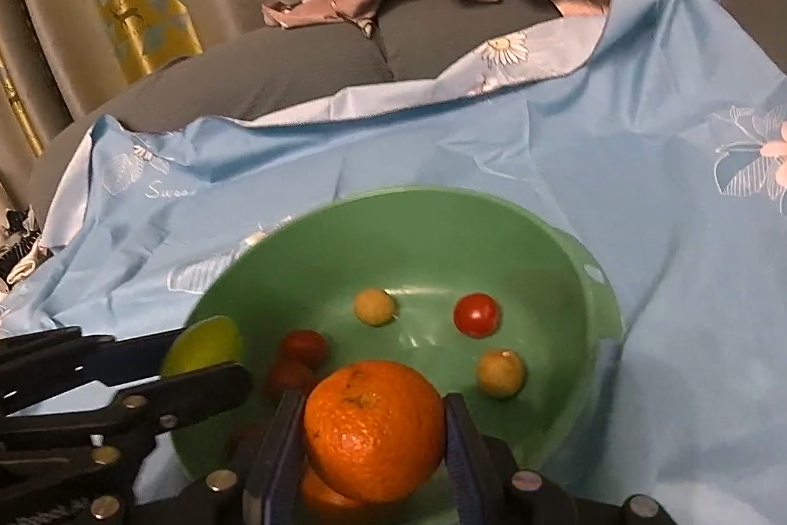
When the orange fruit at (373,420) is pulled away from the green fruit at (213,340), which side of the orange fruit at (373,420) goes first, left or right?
right
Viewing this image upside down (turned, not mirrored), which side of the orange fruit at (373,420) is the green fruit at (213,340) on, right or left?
right
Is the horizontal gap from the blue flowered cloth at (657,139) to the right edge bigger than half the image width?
no
